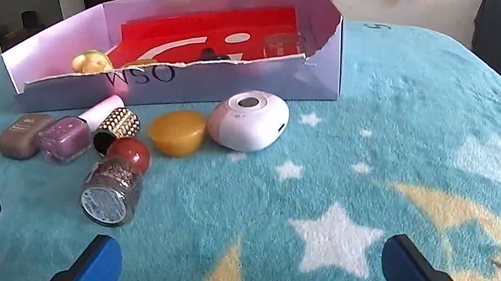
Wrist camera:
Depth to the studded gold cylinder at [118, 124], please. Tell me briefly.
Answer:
The studded gold cylinder at [118, 124] lies at roughly 19.1 centimeters from the camera.
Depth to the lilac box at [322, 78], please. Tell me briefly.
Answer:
The lilac box at [322, 78] lies at roughly 22.6 centimeters from the camera.
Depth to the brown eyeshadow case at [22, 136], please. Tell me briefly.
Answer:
The brown eyeshadow case at [22, 136] lies at roughly 19.7 centimeters from the camera.
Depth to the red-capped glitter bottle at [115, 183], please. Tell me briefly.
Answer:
The red-capped glitter bottle at [115, 183] lies at roughly 13.9 centimeters from the camera.
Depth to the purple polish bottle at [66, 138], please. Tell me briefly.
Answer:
The purple polish bottle at [66, 138] lies at roughly 19.0 centimeters from the camera.
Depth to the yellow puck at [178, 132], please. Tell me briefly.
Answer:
The yellow puck at [178, 132] lies at roughly 18.9 centimeters from the camera.
